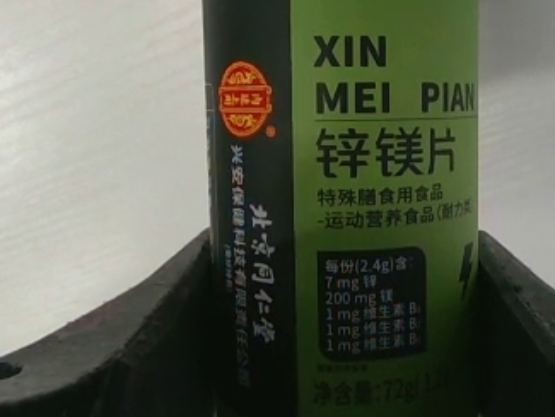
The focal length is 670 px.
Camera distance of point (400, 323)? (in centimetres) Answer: I'd estimate 10.7 centimetres.
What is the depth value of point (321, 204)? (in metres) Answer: Approximately 0.104 metres.
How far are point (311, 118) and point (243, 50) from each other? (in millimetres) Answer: About 16 millimetres apart.
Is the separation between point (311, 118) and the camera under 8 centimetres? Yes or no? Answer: no
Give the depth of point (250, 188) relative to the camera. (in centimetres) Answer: It's roughly 10.9 centimetres from the lens.
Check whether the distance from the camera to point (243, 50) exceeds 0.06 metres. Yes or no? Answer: yes
